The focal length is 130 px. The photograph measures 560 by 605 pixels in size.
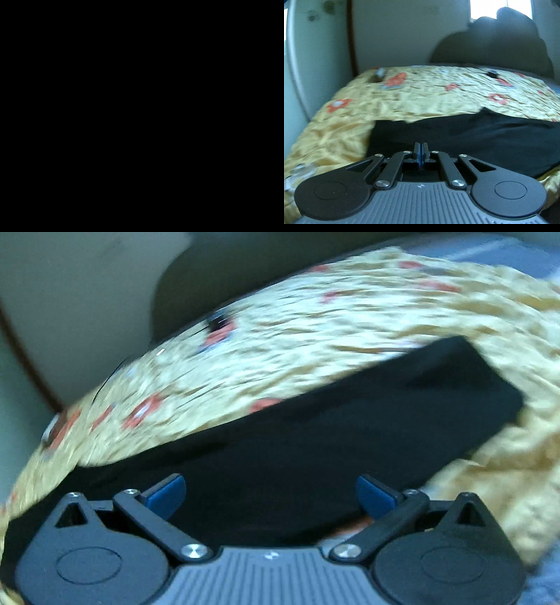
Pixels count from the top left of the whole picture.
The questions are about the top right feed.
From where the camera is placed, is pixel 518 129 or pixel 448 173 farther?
pixel 518 129

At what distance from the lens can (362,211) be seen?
37mm

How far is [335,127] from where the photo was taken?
0.288 metres

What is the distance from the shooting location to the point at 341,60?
93.3cm

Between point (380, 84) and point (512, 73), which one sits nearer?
point (380, 84)

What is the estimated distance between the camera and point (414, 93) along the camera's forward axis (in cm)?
46.3

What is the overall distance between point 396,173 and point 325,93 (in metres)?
0.948

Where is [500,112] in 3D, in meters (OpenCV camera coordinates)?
(0.252, -0.007, 0.355)

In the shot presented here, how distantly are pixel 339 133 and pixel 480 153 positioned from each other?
1.062 feet

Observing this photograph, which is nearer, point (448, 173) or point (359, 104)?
point (448, 173)

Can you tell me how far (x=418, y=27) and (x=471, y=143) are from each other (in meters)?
1.197

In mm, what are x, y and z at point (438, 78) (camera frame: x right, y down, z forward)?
(84, -173, 612)

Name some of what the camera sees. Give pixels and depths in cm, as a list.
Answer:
- dark padded headboard (499, 48): 110.0 cm
- yellow flowered bedspread (422, 96): 44.5 cm
- wall (318, 69): 62.3 cm

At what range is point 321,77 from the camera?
2.199 ft

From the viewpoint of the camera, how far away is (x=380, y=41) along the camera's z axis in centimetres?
108.1

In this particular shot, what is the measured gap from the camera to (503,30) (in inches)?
38.61

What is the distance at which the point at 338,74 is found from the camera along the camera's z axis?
0.898m

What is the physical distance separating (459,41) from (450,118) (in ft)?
3.653
